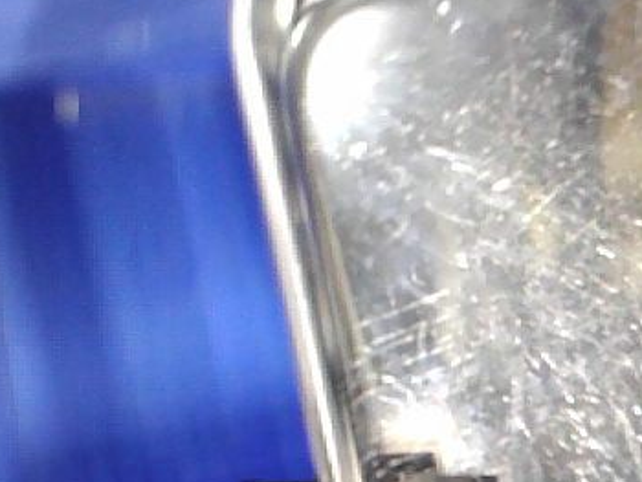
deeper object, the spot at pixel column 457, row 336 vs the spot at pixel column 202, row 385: spot at pixel column 202, row 385
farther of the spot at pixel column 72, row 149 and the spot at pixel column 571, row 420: spot at pixel column 72, row 149
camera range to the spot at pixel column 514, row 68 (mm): 164
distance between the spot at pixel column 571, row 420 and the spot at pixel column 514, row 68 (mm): 63
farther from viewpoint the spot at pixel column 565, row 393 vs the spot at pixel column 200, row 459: spot at pixel column 200, row 459
